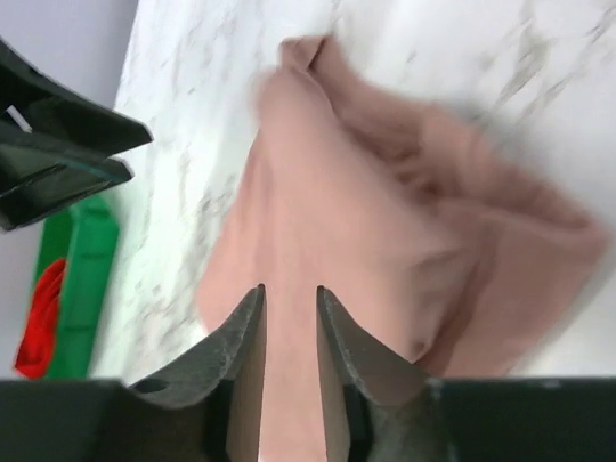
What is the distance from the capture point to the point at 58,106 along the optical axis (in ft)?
0.94

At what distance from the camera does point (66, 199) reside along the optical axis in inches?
10.70

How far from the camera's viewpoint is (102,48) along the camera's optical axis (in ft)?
2.38

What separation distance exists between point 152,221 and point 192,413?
522mm

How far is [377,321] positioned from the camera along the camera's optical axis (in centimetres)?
21.2

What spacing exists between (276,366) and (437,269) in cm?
17.0

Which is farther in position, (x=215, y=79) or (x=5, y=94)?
(x=215, y=79)

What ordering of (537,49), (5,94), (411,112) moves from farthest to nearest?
(5,94)
(411,112)
(537,49)

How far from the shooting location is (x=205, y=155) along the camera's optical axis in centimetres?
45.0

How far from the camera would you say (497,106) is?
0.715 ft

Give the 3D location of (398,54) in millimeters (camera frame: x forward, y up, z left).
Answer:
(269, 106, -54)

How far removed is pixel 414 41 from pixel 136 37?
0.55 m

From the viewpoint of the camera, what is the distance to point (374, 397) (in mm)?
63

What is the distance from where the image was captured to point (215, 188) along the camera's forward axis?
0.43 metres

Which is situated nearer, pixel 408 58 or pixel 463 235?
pixel 463 235

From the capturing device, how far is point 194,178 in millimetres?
466

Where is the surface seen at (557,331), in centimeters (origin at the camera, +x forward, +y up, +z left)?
(18.7, -4.2, -10.4)

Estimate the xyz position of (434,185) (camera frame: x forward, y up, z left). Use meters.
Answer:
(0.237, 0.024, -0.066)

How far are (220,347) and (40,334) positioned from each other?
659mm

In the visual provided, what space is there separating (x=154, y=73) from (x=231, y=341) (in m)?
0.58

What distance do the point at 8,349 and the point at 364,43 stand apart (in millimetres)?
917

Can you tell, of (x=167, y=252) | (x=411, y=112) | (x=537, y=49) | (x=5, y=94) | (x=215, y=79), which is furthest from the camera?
(x=167, y=252)
